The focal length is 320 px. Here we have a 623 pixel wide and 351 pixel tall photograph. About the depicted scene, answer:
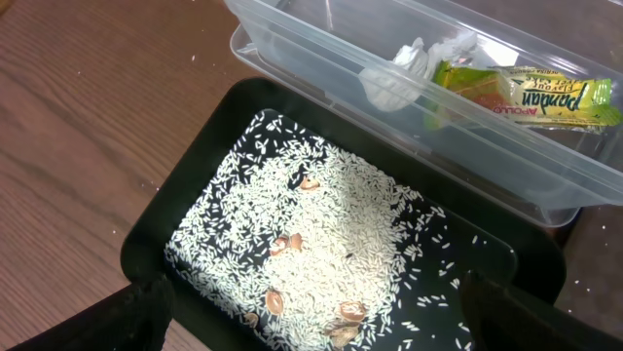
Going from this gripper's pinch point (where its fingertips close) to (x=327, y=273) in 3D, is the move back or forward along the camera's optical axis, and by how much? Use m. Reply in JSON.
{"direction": "forward", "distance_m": 0.155}

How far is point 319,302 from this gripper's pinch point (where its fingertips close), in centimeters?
16.4

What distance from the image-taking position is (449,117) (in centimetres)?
18.5

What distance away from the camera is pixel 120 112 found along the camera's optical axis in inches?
12.47

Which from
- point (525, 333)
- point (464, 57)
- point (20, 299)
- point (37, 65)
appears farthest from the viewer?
point (37, 65)

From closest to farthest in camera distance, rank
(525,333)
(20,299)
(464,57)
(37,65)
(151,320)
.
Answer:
(525,333) → (151,320) → (464,57) → (20,299) → (37,65)

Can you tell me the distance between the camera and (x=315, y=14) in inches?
12.21

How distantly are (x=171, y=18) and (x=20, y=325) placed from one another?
12.84 inches

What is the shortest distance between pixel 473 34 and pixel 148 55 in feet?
1.041

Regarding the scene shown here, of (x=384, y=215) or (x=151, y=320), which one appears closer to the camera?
(x=151, y=320)

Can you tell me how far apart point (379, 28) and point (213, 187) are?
0.212 metres

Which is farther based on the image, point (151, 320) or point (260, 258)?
point (260, 258)

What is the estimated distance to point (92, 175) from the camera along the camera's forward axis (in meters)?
0.305

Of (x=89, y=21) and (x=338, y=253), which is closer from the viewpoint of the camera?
(x=338, y=253)

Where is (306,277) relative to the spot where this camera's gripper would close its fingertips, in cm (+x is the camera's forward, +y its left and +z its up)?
(15.6, 0.5, -4.7)

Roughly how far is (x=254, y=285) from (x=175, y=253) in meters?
0.077

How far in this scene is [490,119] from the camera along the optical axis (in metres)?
0.165

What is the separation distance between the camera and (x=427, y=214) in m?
0.251

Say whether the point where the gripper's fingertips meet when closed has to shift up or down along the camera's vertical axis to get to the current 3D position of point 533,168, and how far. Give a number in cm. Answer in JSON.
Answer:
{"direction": "up", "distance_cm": 3.8}

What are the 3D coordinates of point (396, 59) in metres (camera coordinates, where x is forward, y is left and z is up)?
(0.223, -0.058, 0.082)

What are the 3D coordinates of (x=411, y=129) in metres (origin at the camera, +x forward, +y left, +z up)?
(0.241, -0.074, 0.036)

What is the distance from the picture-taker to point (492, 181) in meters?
0.241

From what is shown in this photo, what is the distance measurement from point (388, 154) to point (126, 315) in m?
0.206

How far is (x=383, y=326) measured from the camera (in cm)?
23.7

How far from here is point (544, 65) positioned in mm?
261

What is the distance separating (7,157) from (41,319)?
170 mm

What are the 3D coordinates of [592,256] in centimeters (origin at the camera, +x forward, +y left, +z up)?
(22.9, -20.4, -5.9)
